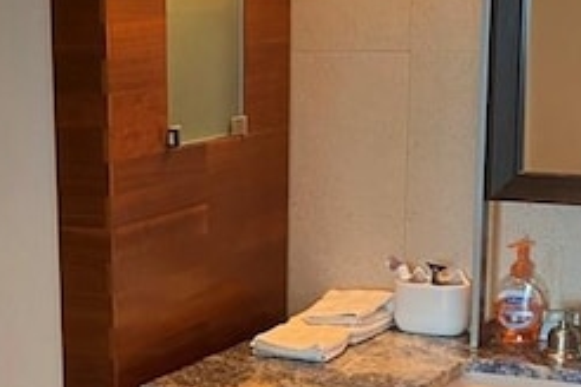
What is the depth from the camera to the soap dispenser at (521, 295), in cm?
246.1
